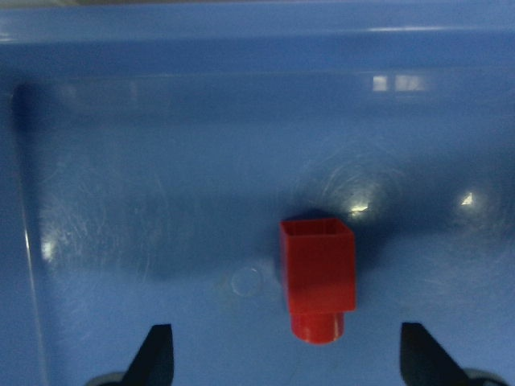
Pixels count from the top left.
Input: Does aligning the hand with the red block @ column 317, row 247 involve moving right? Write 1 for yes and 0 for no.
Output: 1
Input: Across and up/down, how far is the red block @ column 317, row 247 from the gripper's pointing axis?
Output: right 0.5 inches, up 1.3 inches
